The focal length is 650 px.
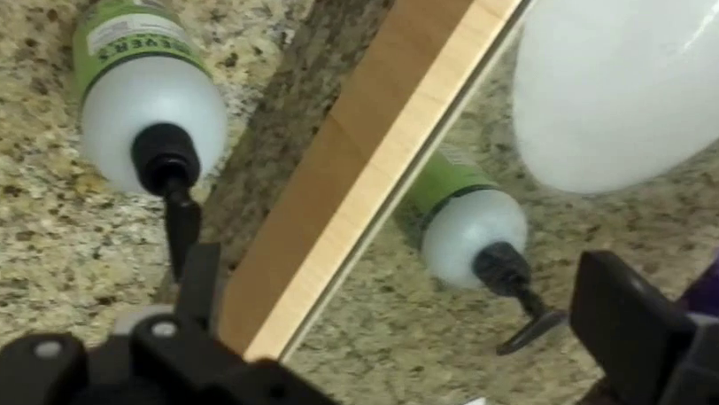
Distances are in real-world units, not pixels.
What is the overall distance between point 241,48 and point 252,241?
0.394ft

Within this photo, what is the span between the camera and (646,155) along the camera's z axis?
24.45 inches

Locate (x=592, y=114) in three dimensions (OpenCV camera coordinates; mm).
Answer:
(190, -73, 562)

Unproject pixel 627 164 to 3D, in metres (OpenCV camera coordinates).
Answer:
(0.239, -0.035, 0.618)

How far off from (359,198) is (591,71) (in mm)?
300

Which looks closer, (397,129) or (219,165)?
(397,129)

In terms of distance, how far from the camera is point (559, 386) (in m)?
0.796

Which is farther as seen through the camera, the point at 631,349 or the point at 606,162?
the point at 606,162

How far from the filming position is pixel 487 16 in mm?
285

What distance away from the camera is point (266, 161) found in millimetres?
394

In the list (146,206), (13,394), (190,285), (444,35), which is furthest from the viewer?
(146,206)

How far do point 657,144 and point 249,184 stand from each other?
0.399m

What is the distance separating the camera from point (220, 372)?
96 mm

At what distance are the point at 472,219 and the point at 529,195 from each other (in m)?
0.213

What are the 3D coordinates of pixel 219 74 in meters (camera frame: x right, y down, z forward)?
(-0.089, -0.080, 0.400)

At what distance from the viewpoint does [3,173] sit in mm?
383

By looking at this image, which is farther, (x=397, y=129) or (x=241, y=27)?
(x=241, y=27)

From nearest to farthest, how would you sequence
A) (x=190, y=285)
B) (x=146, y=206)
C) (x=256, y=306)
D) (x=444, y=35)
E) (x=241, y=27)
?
(x=190, y=285), (x=444, y=35), (x=256, y=306), (x=241, y=27), (x=146, y=206)

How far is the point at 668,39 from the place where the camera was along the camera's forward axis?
548 millimetres

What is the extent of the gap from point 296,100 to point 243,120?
5.6 cm

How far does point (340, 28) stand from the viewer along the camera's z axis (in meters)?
0.366

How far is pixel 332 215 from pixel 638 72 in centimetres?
35.0

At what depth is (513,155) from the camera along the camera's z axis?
0.550 meters
